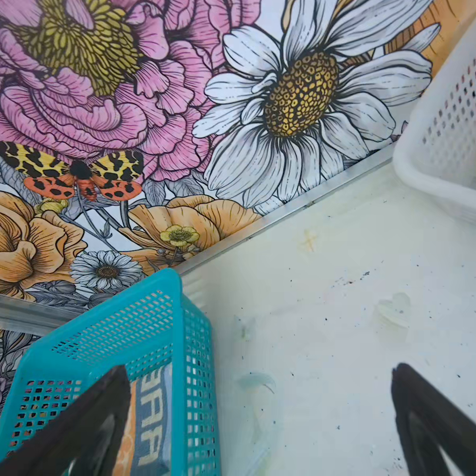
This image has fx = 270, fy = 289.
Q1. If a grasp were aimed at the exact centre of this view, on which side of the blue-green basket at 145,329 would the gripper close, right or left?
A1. right

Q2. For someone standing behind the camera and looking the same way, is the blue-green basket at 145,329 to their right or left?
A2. left

